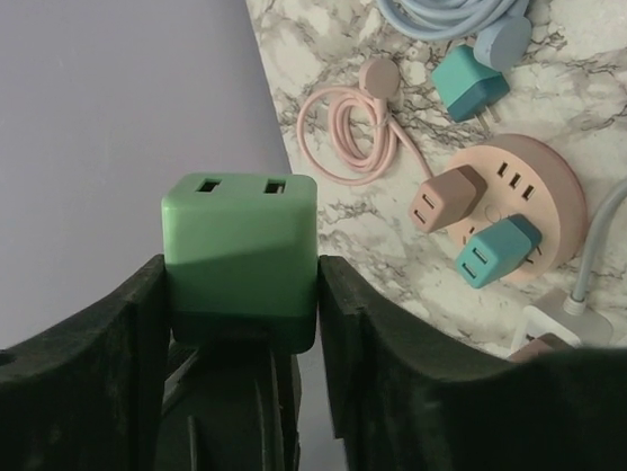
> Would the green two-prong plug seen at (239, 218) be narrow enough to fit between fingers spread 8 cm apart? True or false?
true
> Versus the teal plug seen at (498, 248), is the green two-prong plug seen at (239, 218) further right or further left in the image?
left
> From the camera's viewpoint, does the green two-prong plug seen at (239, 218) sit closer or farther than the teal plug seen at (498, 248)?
closer
